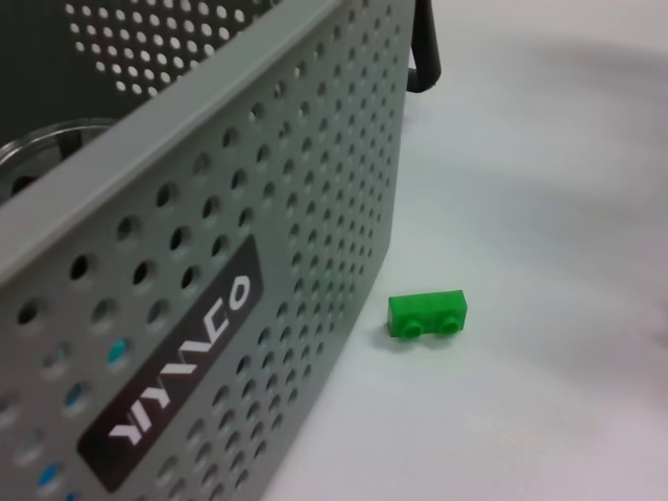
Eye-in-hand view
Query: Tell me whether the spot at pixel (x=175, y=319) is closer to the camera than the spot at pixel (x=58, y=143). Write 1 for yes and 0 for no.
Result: 1
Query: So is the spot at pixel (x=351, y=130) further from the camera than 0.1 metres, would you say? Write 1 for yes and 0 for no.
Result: 1
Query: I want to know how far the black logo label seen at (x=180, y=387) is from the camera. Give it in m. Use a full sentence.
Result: The depth of the black logo label seen at (x=180, y=387) is 0.135 metres.
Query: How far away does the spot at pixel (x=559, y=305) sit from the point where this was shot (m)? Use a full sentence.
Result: Measured from the camera, the spot at pixel (x=559, y=305) is 0.280 metres away.
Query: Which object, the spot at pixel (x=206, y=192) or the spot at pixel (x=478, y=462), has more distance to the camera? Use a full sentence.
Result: Looking at the spot at pixel (x=206, y=192) and the spot at pixel (x=478, y=462), the one further back is the spot at pixel (x=478, y=462).
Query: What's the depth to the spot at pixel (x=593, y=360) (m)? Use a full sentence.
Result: In camera coordinates, the spot at pixel (x=593, y=360) has a depth of 0.258 metres.
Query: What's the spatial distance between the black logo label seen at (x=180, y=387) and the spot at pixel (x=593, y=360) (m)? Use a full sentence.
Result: The black logo label seen at (x=180, y=387) and the spot at pixel (x=593, y=360) sit about 0.185 metres from each other.
